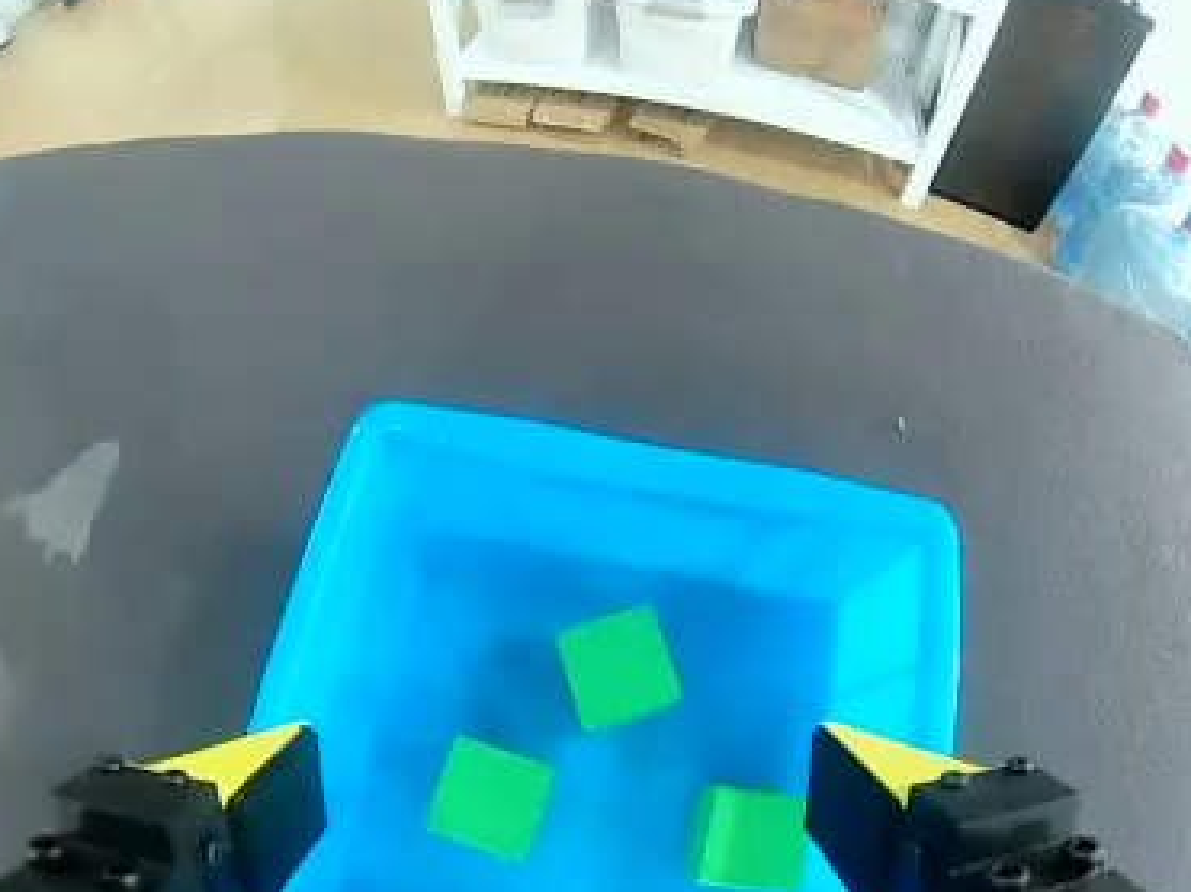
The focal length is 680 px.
Looking through the camera, the green cube at (614, 656) is about 188 millimetres away.
Width-wise, the green cube at (614, 656) comes in at 29 millimetres.
